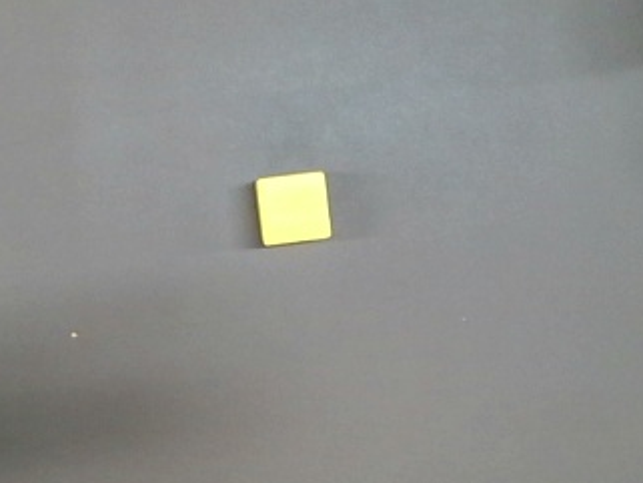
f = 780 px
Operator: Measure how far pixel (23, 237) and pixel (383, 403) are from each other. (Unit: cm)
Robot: 31.9 centimetres
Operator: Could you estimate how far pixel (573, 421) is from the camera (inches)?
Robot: 25.7 inches
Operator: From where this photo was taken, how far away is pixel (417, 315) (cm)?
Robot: 63.2 centimetres
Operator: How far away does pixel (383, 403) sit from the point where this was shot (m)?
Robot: 0.635 metres
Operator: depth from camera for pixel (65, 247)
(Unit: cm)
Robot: 59.5 centimetres
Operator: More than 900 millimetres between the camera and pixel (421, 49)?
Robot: no
